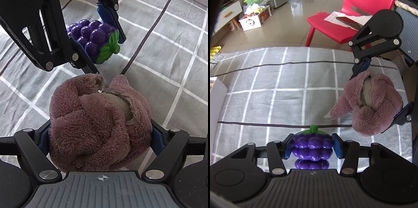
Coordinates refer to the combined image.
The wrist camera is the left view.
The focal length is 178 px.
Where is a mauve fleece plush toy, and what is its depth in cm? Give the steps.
Pixel: (98, 125)
Opposite edges: (50, 124), (151, 120)
Apparent size = sqrt((151 - 50)^2 + (124 - 120)^2) = 101 px
Actual size: about 6.1 cm
Depth = focal length * actual size / apparent size = 178 * 6.1 / 101 = 10.8 cm
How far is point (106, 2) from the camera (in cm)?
15.7
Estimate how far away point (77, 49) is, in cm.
13.7
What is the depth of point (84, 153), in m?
0.093
